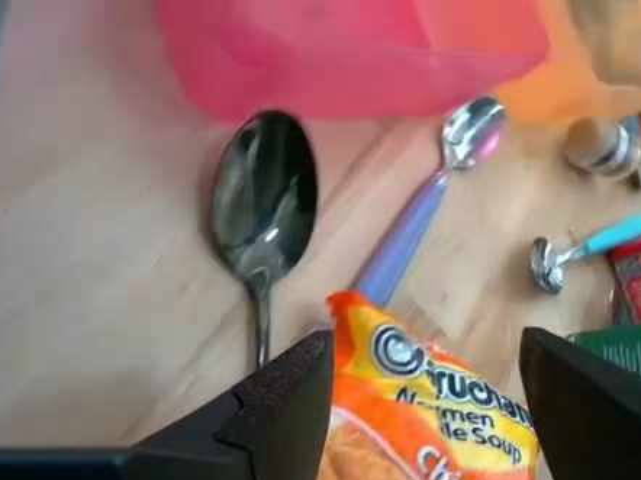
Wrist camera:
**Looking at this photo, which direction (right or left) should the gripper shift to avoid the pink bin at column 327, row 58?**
right

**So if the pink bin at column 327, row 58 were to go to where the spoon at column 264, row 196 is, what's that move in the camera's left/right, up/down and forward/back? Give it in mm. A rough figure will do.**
left 26, down 49, forward 13

